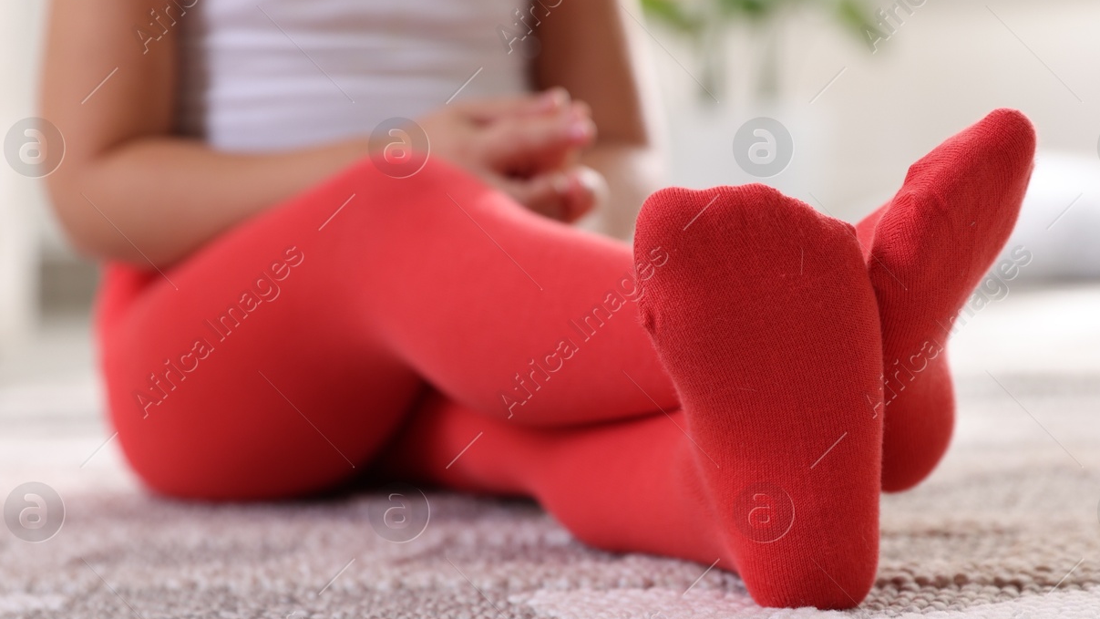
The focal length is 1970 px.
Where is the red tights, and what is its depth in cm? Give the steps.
Position in the image: (528, 369)
Edges: (97, 318), (921, 391)
Apparent span = √((921 − 97)² + (391 − 318)²) = 827 px
Physical span ≈ 40.0 cm
Distance from the camera = focal length × physical span ÷ apparent span = 1970 × 40.0 ÷ 827 = 95.3 cm
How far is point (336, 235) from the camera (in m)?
1.021
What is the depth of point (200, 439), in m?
1.120
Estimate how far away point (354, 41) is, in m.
1.210
